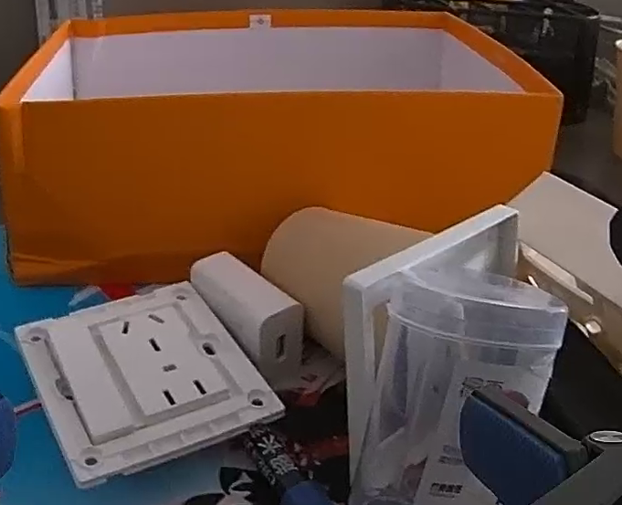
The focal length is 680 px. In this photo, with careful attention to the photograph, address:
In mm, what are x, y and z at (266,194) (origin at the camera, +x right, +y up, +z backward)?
(-21, 27, -325)

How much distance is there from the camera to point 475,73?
443 millimetres

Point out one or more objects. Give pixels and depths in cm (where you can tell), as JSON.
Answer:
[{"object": "white socket plate", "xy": [139, 378], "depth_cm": 24.5}, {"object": "empty orange box", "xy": [276, 150], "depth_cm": 31.4}, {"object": "white charger", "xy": [248, 323], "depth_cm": 27.1}, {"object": "blue-capped marker", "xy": [312, 497], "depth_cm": 22.0}, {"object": "clear plastic cup", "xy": [449, 405]}]

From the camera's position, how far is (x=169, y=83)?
0.48 meters

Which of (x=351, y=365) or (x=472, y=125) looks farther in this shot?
(x=472, y=125)

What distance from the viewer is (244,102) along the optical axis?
300 millimetres

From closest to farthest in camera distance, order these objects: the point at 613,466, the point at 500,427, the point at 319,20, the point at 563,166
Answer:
the point at 613,466
the point at 500,427
the point at 319,20
the point at 563,166

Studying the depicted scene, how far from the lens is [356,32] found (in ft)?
1.57

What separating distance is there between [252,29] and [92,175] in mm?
211

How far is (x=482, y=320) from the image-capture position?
0.635ft

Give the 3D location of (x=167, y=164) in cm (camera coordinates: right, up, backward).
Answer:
(-6.6, 4.1, -31.1)

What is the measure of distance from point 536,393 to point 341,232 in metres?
0.12

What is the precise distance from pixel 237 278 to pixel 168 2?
1.273 ft

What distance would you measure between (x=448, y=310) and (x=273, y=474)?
0.09m

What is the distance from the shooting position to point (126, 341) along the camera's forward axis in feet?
0.85

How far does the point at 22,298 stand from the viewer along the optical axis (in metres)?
0.33

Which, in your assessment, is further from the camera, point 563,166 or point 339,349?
point 563,166

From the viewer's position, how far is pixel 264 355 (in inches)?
10.81
